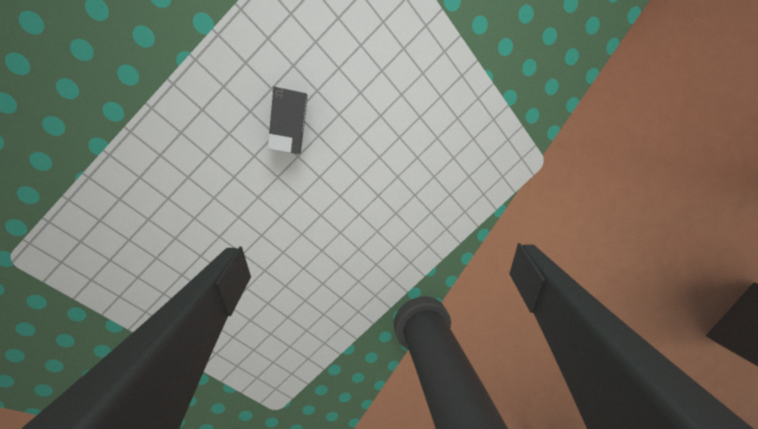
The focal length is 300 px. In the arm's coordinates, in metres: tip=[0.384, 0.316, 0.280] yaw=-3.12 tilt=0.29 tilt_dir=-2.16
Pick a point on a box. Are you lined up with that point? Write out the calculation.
Box: at (287, 120)
Spot straight below the gripper: (338, 157)
Offset right in the image ≈ -0.056 m
Offset up in the image ≈ 0.046 m
Image right, in the arm's axes = (cos(yaw), sin(yaw)) = (cos(-3.12), sin(-3.12)) = (-1.000, -0.022)
Image up, in the arm's axes = (-sin(yaw), cos(yaw)) = (0.022, -1.000)
Move = offset right × image right + offset up × image up = -0.056 × (-1.000, -0.022) + 0.046 × (0.022, -1.000) = (0.057, -0.045) m
New position = tip + move = (0.384, 0.316) + (0.057, -0.045) = (0.441, 0.271) m
Distance to move = √(0.057² + (-0.045)²) = 0.073 m
Lined up (within 0.02 m)? 0.073 ≥ 0.02, so no
